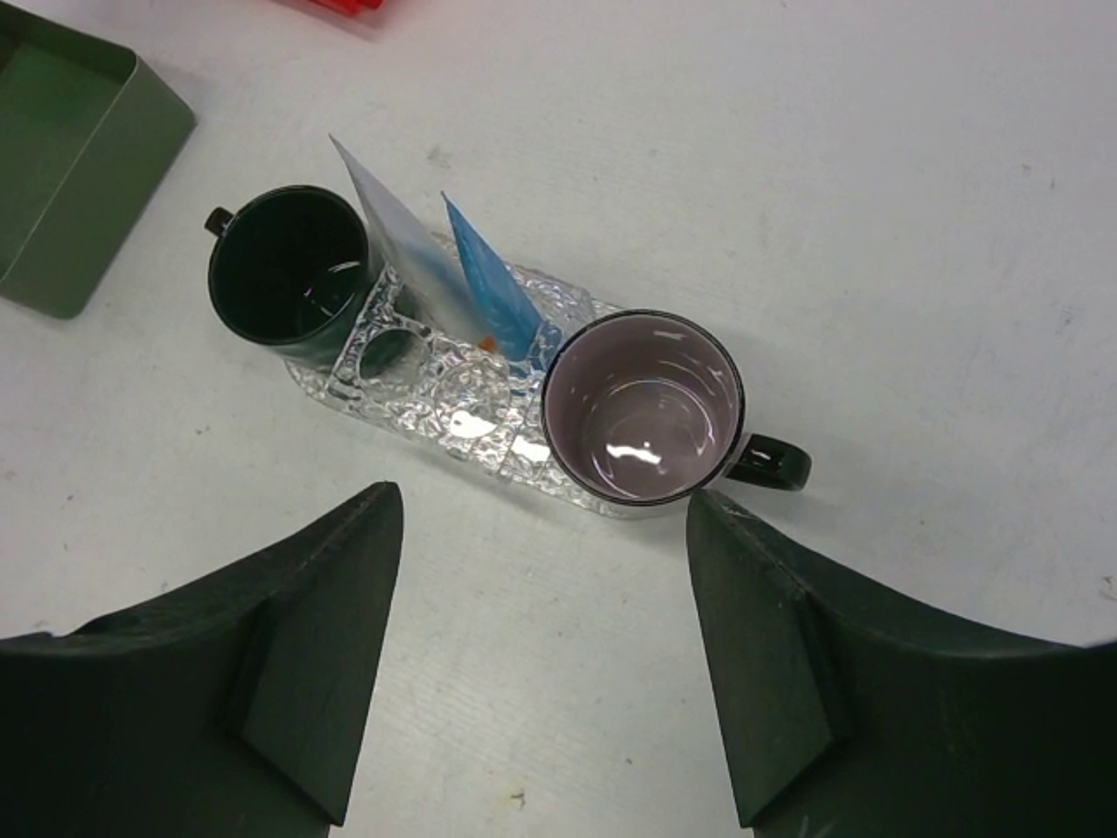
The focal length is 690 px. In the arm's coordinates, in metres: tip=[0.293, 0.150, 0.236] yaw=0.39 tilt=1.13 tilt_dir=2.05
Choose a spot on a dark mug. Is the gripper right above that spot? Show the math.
Dark mug: pixel (297, 269)
Spot straight below the gripper: (625, 559)
Error right in the image ≈ -0.191 m
Error up in the image ≈ 0.169 m
Image right, in the arm's axes = (cos(yaw), sin(yaw)) = (cos(0.39), sin(0.39)) = (0.925, 0.380)
Image up, in the arm's axes = (-sin(yaw), cos(yaw)) = (-0.380, 0.925)
Move = error right × image right + error up × image up = -0.191 × (0.925, 0.380) + 0.169 × (-0.380, 0.925) = (-0.241, 0.084) m
Target = tip + move = (0.293, 0.150) + (-0.241, 0.084) = (0.052, 0.234) m
Distance to move = √((-0.241)² + 0.084²) = 0.255 m
Lined up (within 0.02 m)? 0.255 ≥ 0.02, so no
